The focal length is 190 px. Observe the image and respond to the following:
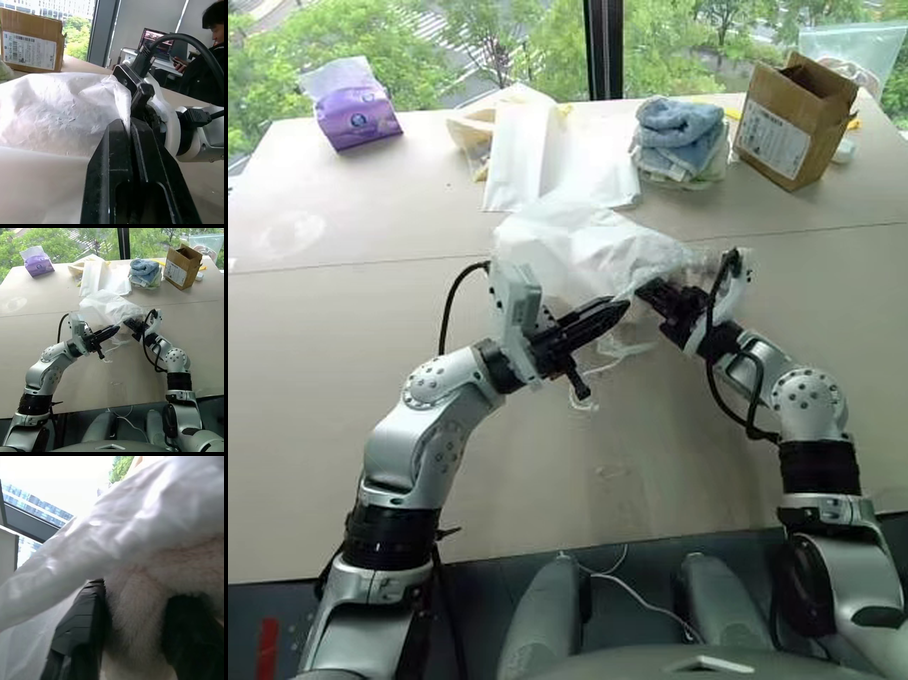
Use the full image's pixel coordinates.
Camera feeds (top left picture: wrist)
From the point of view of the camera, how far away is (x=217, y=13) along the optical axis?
0.96 metres

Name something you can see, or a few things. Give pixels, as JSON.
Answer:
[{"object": "laptop", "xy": [150, 35]}]

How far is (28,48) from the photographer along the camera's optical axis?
0.43 m

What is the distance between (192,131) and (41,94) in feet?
0.49

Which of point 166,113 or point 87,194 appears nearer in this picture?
point 87,194

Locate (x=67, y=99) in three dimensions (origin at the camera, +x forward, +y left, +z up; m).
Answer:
(0.121, 0.029, 0.008)

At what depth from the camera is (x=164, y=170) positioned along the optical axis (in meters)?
0.06

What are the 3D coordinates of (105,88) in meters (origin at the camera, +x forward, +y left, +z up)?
(0.129, 0.004, 0.016)

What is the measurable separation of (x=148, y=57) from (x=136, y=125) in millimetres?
91

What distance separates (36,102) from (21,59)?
0.39 metres

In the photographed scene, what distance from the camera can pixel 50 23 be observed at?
418 mm

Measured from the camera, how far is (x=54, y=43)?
17.20 inches

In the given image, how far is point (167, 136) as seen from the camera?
0.499 feet

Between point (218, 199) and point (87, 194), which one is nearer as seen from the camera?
point (87, 194)

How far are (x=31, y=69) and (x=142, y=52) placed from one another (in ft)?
1.25

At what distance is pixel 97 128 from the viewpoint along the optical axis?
0.359ft

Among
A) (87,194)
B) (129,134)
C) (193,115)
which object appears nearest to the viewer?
(87,194)

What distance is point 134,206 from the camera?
61mm
